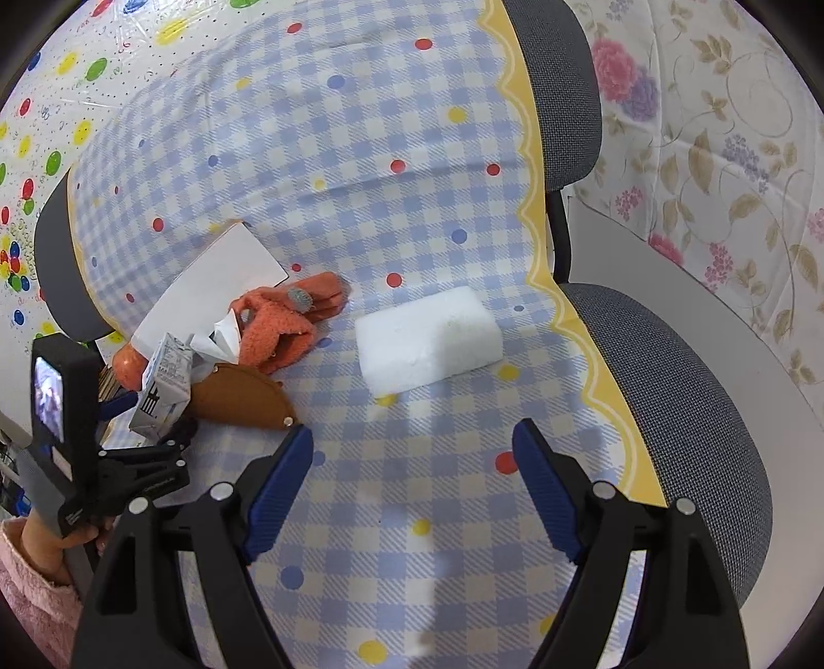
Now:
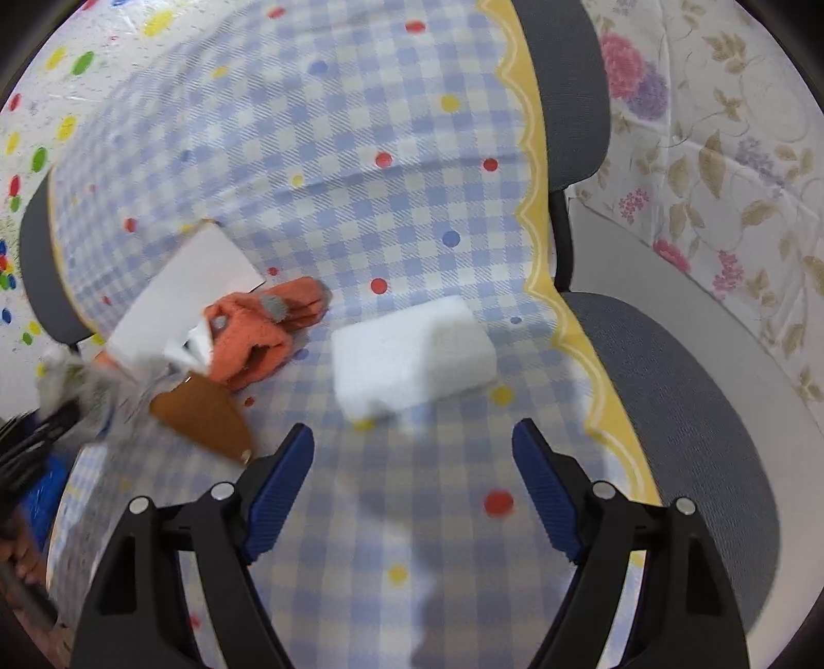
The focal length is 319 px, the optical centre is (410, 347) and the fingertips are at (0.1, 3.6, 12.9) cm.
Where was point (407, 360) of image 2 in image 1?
[421, 345]
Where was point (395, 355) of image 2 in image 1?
[411, 340]
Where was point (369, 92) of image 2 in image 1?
[383, 105]
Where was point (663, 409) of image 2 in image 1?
[653, 383]
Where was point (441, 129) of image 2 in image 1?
[448, 139]
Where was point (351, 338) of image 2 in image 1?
[370, 327]
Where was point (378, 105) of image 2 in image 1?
[392, 117]
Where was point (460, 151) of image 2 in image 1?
[466, 157]
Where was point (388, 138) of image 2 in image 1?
[401, 146]
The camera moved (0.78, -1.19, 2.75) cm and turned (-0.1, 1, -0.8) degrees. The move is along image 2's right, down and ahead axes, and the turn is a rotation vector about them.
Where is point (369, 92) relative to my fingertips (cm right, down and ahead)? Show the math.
In image 1: (383, 105)
Lens distortion: too large to triangulate
Depth ≈ 18.2 cm
Right of the camera ≈ -3.1 cm
Down from the camera ≈ -19.3 cm
Offset = (right, down, depth) - fingertips = (-3.1, -19.3, 18.2) - (0.1, 3.6, 12.9) = (-3.2, -22.9, 5.3) cm
Between the fingers? no
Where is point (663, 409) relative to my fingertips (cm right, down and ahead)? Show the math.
In image 1: (653, 383)
Lens distortion: too large to triangulate
Depth ≈ 14.9 cm
Right of the camera ≈ 15.8 cm
Down from the camera ≈ 3.9 cm
Offset = (right, down, depth) - fingertips = (15.8, 3.9, 14.9) - (0.1, 3.6, 12.9) = (15.7, 0.3, 2.0) cm
Between the fingers? no
